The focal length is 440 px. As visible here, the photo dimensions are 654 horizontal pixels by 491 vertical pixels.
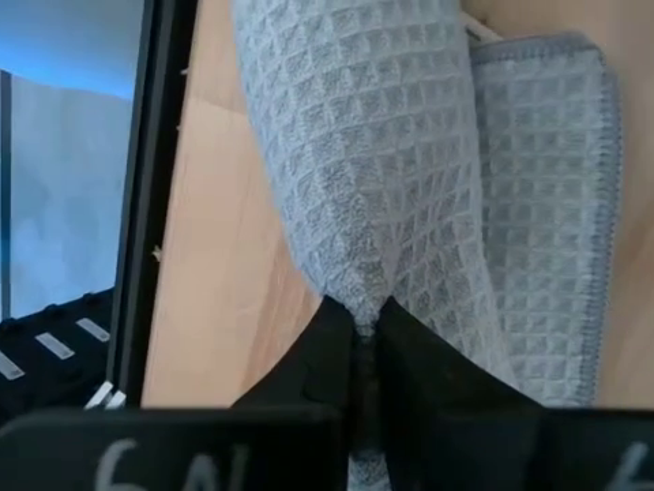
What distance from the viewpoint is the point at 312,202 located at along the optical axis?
9.7 cm

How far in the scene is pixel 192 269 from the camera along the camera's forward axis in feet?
0.761

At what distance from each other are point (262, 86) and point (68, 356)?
0.376 metres

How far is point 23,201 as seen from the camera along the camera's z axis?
4.948ft

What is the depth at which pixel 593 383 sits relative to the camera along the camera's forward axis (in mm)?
143

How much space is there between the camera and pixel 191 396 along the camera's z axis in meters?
0.257

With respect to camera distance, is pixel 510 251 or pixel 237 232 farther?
pixel 237 232

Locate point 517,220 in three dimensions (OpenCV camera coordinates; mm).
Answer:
(61, -8, 142)

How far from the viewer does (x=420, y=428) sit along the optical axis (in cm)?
6.3

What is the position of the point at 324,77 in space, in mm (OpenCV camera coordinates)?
(0, -37, 96)

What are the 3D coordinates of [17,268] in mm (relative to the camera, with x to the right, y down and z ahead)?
(-1163, 84, 1628)

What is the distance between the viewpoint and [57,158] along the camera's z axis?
4.439ft

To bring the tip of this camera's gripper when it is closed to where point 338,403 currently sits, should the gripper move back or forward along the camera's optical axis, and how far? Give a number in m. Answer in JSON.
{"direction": "back", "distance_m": 0.050}

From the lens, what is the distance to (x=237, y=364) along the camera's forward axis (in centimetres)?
23.2

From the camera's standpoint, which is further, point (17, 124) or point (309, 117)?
point (17, 124)

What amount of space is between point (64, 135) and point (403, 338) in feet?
4.968

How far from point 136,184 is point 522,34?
0.638 ft

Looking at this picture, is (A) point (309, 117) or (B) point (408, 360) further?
(A) point (309, 117)

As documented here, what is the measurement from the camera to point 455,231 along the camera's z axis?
11.6 cm

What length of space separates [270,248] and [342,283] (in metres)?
0.114

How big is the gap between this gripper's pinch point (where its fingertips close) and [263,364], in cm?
12.8

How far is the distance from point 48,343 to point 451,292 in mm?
405

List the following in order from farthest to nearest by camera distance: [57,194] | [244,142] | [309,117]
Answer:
[57,194] → [244,142] → [309,117]

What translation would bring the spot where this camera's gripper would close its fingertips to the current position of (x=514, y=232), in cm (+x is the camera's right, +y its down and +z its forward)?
(5.1, -2.3, 3.4)

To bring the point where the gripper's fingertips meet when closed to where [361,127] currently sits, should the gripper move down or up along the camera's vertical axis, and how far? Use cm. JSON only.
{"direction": "up", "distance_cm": 4.5}

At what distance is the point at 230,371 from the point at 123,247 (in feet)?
0.309

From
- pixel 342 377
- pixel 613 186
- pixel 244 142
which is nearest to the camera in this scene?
pixel 342 377
